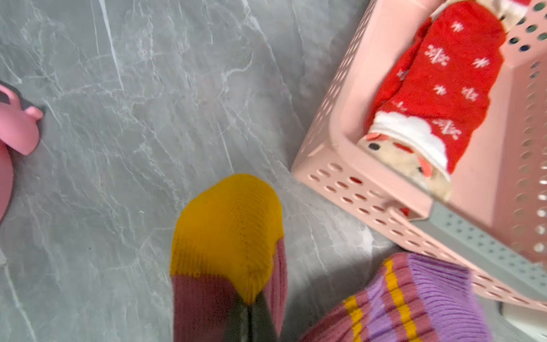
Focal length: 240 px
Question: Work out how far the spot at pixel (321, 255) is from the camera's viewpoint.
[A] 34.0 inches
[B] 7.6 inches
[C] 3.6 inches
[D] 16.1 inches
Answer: B

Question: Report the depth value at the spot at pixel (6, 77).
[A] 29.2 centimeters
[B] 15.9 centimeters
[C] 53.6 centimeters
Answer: B

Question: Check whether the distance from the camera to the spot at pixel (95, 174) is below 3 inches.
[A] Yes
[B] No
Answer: B

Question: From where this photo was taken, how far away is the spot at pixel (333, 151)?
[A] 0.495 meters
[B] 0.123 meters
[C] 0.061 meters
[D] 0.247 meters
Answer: B

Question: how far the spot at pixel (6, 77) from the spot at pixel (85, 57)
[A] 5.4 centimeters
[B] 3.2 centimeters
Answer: A

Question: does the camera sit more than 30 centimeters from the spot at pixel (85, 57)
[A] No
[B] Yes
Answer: A

